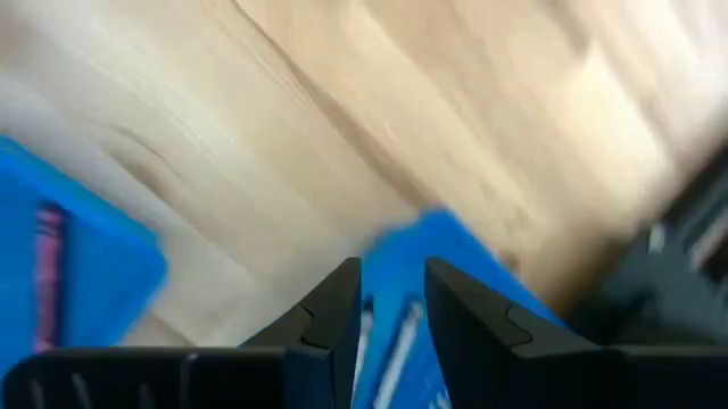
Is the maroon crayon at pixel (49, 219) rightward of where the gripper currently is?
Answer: no
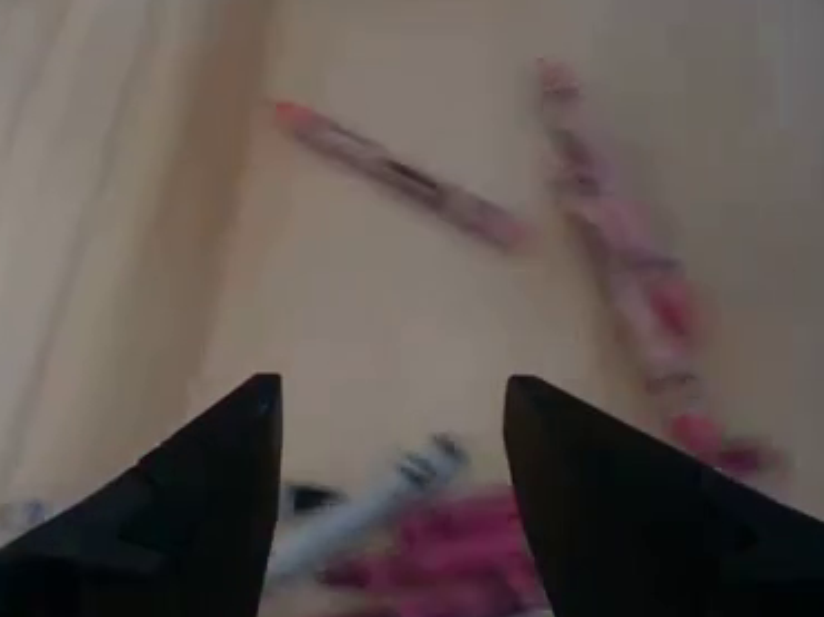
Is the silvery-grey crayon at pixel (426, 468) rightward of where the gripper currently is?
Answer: yes
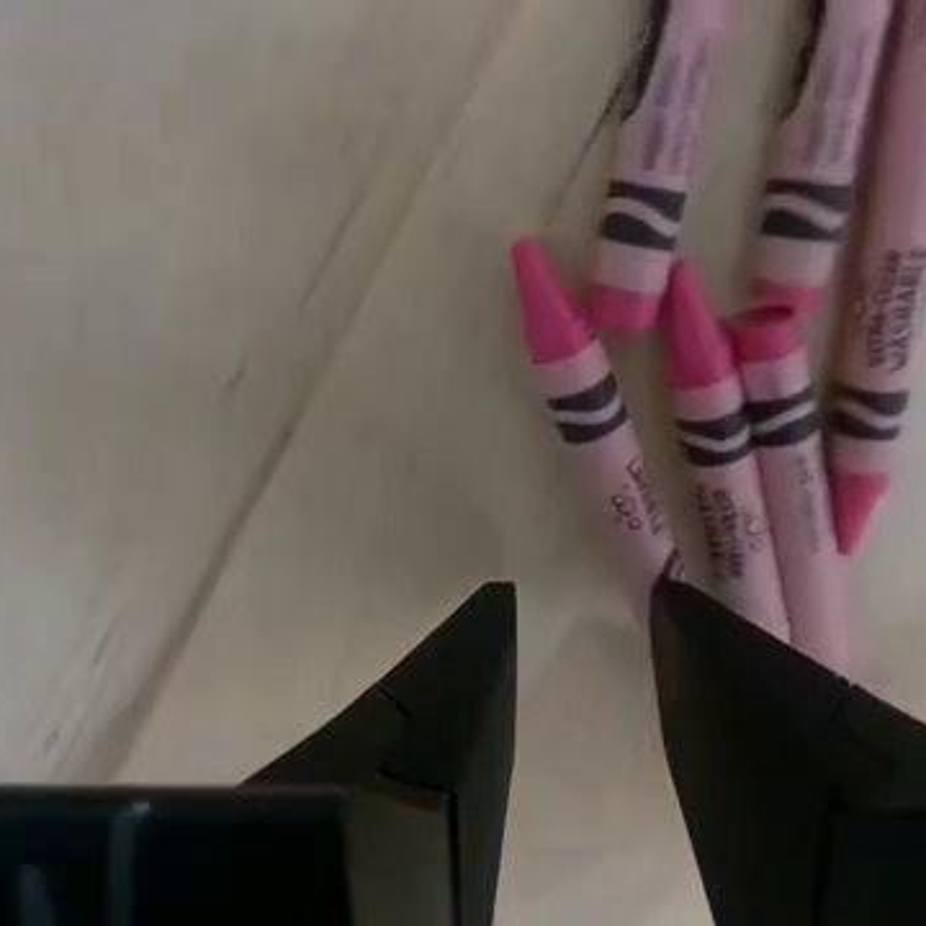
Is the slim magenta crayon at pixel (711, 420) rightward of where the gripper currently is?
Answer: yes
